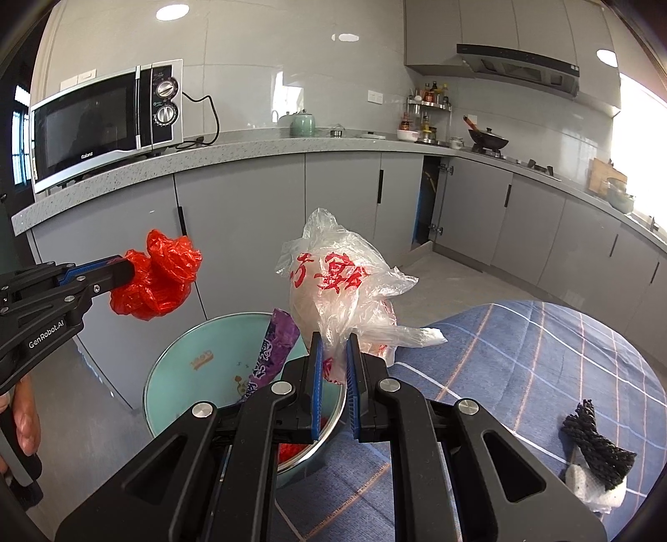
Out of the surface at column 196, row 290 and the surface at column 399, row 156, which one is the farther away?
The surface at column 399, row 156
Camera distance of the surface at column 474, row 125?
127.5cm
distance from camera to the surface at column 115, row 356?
51.0cm
